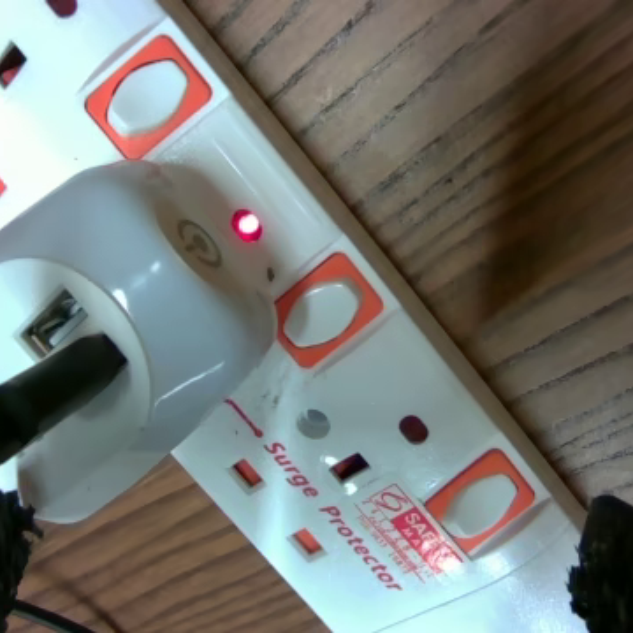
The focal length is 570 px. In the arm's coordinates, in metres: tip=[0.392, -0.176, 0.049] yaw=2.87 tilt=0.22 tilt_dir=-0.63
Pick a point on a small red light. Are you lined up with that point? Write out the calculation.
Small red light: pixel (245, 220)
Going straight down, the gripper lands at: (337, 426)
Gap right in the image: about -0.021 m
Gap up in the image: about 0.044 m
Image right, in the arm's axes = (cos(yaw), sin(yaw)) = (cos(2.87), sin(2.87)) = (-0.963, 0.268)
Image up, in the arm's axes = (-sin(yaw), cos(yaw)) = (-0.268, -0.963)
Move = gap right * image right + gap up * image up = -0.021 * (-0.963, 0.268) + 0.044 * (-0.268, -0.963) = (0.008, -0.048) m
Target = tip + move = (0.392, -0.176) + (0.008, -0.048) = (0.400, -0.224) m
Length of the move = sqrt(0.008^2 + (-0.048)^2) = 0.049 m
Lined up (within 0.02 m)? 0.049 >= 0.02, so no
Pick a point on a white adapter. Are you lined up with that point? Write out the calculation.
White adapter: pixel (111, 264)
Going straight down, the gripper lands at: (337, 426)
Gap right in the image: about -0.030 m
Gap up in the image: about 0.042 m
Image right, in the arm's axes = (cos(yaw), sin(yaw)) = (cos(2.87), sin(2.87)) = (-0.963, 0.268)
Image up, in the arm's axes = (-sin(yaw), cos(yaw)) = (-0.268, -0.963)
Move = gap right * image right + gap up * image up = -0.030 * (-0.963, 0.268) + 0.042 * (-0.268, -0.963) = (0.018, -0.048) m
Target = tip + move = (0.392, -0.176) + (0.018, -0.048) = (0.410, -0.224) m
Length of the move = sqrt(0.018^2 + (-0.048)^2) = 0.051 m
Lined up (within 0.02 m)? 0.051 >= 0.02, so no
